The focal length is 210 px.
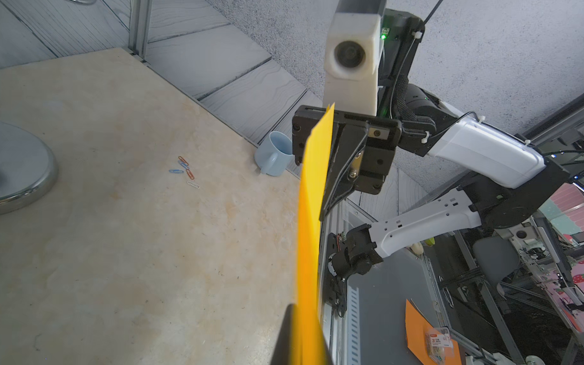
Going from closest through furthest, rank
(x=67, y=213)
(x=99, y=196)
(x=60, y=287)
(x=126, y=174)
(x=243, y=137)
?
1. (x=60, y=287)
2. (x=67, y=213)
3. (x=99, y=196)
4. (x=126, y=174)
5. (x=243, y=137)

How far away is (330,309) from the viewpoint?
0.487 meters

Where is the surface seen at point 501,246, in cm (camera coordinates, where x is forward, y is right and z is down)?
(145.0, 145.9, 41.9)

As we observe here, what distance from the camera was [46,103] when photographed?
15.56 inches

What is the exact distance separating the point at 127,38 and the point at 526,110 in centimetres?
108.5

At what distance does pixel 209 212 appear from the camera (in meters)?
0.453

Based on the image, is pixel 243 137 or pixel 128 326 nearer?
pixel 128 326

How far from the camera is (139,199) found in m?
0.387

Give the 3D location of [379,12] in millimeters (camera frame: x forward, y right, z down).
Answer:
(130, 52, -94)

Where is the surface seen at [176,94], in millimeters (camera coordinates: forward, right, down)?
(612, -324, -230)

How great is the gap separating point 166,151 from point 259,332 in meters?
0.398

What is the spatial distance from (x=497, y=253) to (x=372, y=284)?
146.9 cm

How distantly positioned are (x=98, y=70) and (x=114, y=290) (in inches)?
18.69

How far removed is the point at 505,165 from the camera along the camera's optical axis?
0.315 metres

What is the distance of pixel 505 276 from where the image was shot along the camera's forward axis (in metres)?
1.397

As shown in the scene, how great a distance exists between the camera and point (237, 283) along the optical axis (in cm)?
40.1

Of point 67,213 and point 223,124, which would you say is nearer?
point 67,213

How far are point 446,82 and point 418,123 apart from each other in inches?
17.44

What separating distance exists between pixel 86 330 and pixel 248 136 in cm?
57.8

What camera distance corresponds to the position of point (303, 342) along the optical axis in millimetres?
66

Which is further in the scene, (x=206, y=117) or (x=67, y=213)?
(x=206, y=117)

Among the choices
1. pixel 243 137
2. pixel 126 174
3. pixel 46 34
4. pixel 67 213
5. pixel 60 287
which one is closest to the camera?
pixel 60 287

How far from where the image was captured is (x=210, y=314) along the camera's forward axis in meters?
0.346
